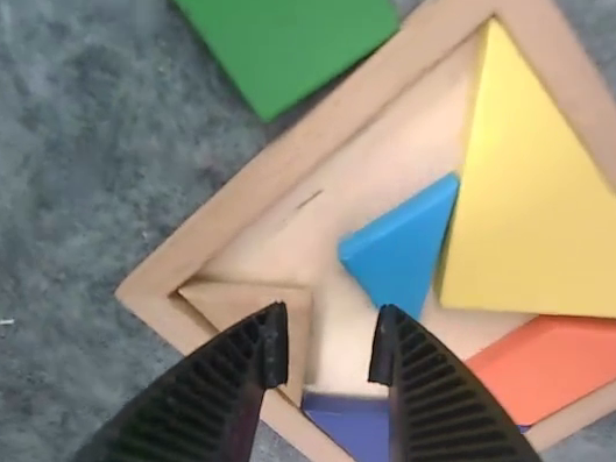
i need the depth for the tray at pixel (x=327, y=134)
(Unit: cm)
~12.4 cm.
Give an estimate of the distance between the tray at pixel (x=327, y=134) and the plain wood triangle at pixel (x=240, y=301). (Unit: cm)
~5.1 cm.
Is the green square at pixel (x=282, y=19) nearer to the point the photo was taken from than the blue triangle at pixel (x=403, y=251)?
Yep.
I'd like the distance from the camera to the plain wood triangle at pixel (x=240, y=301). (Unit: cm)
~14.2 cm.
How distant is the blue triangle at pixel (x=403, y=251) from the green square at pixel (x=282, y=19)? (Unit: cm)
~6.2 cm.
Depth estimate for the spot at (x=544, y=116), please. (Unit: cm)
~11.6 cm.
